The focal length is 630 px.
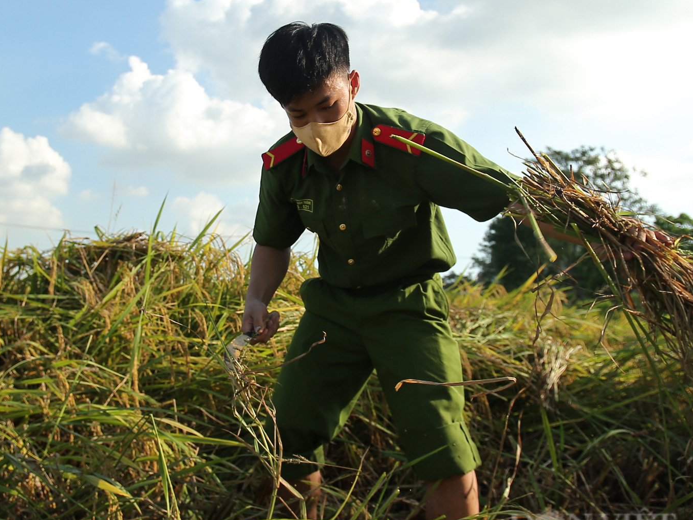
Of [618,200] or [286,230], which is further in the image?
[286,230]

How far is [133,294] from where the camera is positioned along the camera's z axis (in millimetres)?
2994

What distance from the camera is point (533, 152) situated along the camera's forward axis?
1586 mm

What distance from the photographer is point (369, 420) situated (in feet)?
8.08

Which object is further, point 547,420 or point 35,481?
point 547,420

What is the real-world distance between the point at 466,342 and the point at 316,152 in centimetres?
132

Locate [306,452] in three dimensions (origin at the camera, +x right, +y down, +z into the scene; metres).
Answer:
(-0.13, 0.62, 2.02)

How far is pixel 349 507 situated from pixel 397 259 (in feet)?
2.89

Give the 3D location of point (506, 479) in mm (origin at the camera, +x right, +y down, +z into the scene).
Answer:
(534, 731, 2073)

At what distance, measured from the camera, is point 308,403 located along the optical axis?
6.41 ft

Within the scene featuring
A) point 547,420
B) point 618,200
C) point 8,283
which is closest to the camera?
point 618,200

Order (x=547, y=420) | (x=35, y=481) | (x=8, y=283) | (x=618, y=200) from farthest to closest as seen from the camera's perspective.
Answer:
(x=8, y=283) > (x=547, y=420) > (x=35, y=481) > (x=618, y=200)

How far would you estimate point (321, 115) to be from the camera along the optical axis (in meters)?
1.76

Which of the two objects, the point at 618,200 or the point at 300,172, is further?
the point at 300,172

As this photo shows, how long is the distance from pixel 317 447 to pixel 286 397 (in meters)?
0.22

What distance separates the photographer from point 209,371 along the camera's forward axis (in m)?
2.61

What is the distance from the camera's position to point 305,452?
2019mm

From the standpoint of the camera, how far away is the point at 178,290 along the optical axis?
2990 millimetres

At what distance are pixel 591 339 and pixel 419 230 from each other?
2.05m

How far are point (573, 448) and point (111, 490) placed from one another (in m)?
1.66

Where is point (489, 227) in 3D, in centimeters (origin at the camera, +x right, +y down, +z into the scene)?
(388, -87, 1699)

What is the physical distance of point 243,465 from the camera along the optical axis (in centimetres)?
233

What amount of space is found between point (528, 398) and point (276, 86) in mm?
1719
